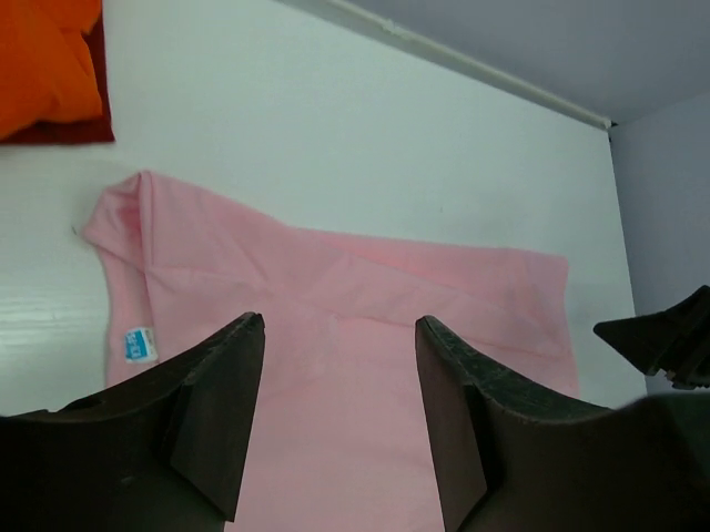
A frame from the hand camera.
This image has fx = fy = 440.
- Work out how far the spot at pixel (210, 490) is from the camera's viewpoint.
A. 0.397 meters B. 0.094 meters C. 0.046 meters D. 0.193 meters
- B. 0.094 meters
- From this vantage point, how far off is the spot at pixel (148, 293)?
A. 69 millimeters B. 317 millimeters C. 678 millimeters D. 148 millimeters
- B. 317 millimeters
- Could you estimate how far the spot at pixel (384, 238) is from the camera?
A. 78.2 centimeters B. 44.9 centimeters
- B. 44.9 centimeters
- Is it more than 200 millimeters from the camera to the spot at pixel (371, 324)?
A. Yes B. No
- A. Yes
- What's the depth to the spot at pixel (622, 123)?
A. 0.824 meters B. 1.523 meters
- A. 0.824 meters
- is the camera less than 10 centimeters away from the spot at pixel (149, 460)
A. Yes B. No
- A. Yes
